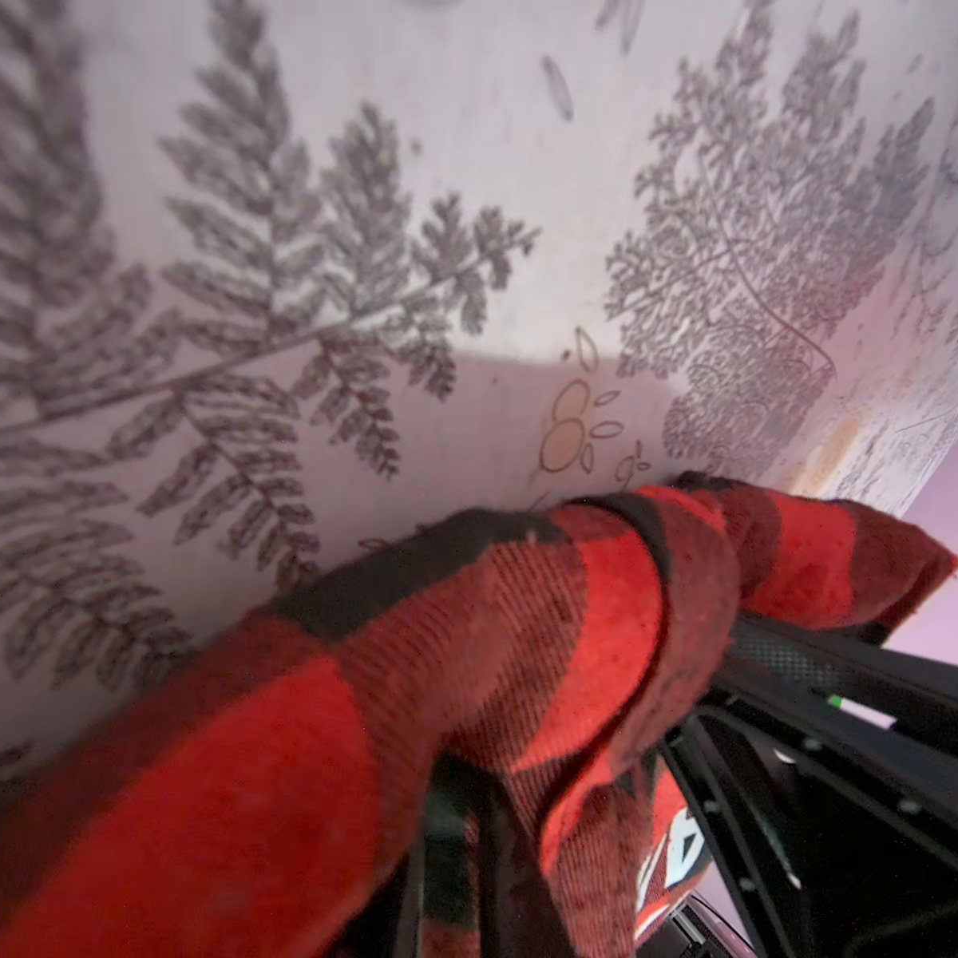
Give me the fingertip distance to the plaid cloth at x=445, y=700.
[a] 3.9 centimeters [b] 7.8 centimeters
a
